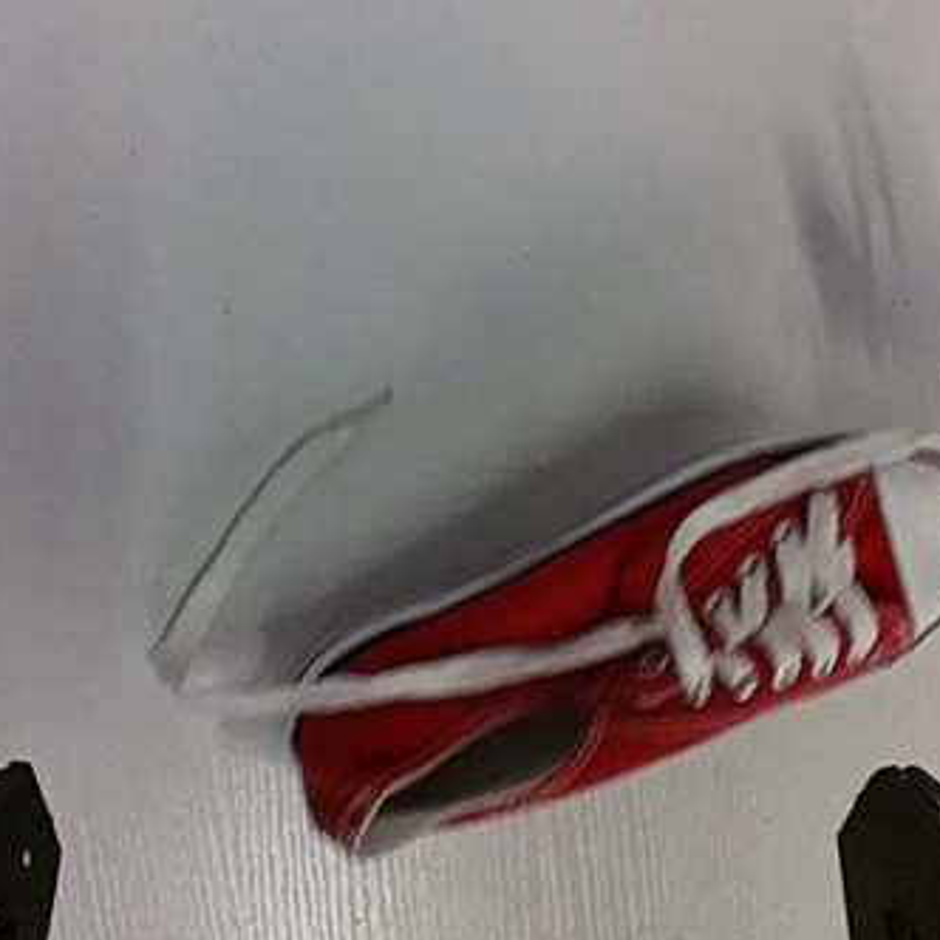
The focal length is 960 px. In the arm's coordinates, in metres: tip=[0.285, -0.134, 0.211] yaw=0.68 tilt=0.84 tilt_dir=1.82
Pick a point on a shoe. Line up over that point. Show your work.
Shoe: pixel (763, 579)
Spot straight below the gripper: (175, 691)
Error right in the picture ≈ 0.165 m
Error up in the picture ≈ 0.036 m
Picture right, in the arm's axes = (cos(yaw), sin(yaw)) = (cos(0.68), sin(0.68)) = (0.778, 0.629)
Picture up, in the arm's axes = (-sin(yaw), cos(yaw)) = (-0.629, 0.778)
Move = error right × picture right + error up × picture up = 0.165 × (0.778, 0.629) + 0.036 × (-0.629, 0.778) = (0.106, 0.132) m
Target = tip + move = (0.285, -0.134) + (0.106, 0.132) = (0.391, -0.002) m
Distance to move = √(0.106² + 0.132²) = 0.169 m
Lined up before moving (within 0.02 m)? 0.169 ≥ 0.02, so no
